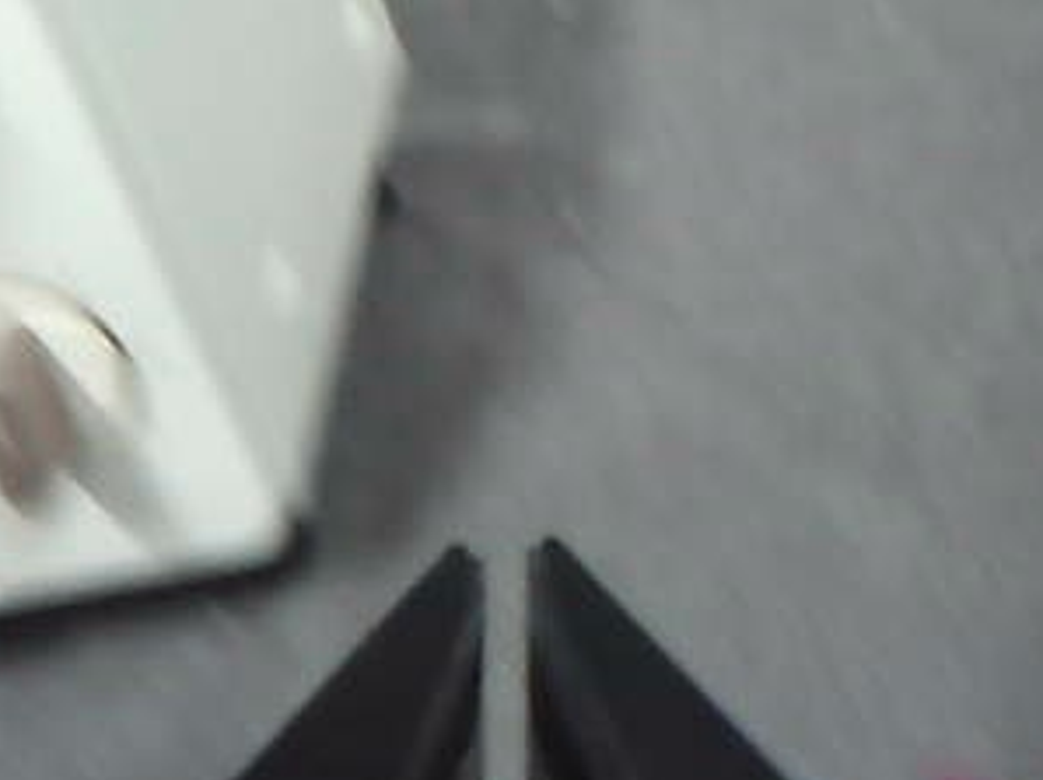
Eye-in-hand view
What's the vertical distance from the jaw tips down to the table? I'd estimate 5.4 inches.
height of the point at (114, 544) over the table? It's 1.3 inches up.
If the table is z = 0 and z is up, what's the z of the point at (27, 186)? It's 4.5 inches up.
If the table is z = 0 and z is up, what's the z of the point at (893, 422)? It's 0.0 inches up.
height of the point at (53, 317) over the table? It's 3.5 inches up.
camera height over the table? It's 8.8 inches up.
